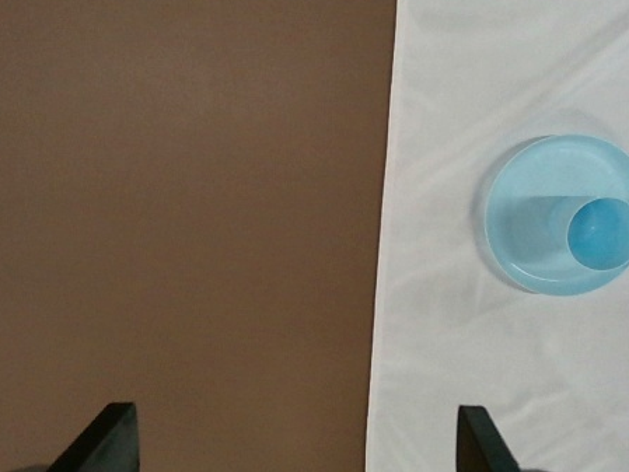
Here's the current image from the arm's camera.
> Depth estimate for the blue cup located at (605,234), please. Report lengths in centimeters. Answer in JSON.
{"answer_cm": 57.5}
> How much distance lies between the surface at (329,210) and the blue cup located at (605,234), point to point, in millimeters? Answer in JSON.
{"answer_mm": 304}
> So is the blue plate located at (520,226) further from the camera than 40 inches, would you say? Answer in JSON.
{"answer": false}
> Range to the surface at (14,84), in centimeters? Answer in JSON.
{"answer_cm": 64.2}
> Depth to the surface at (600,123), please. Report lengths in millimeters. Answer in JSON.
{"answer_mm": 592}
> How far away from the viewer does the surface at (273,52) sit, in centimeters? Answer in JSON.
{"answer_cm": 61.0}
